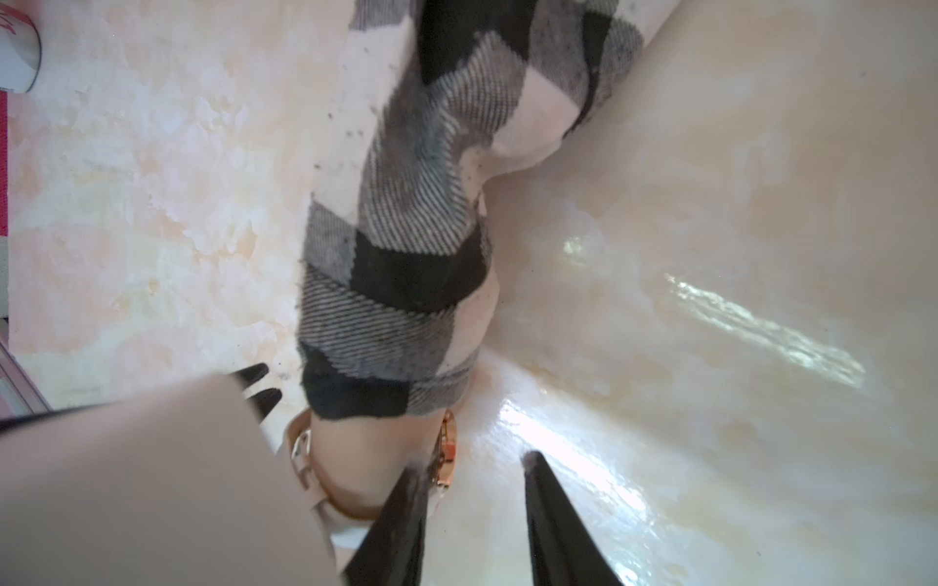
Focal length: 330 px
To line the hand up with the plaid sleeve at x=467, y=88, how far left or right, and how far up or down? Reply in plain English.
Shift it 1 mm left and 92 mm up.
What advance is still needed to bring the fingertips level with the plaid sleeve at x=467, y=88? Reply in plain English.
About 16 mm, forward only.
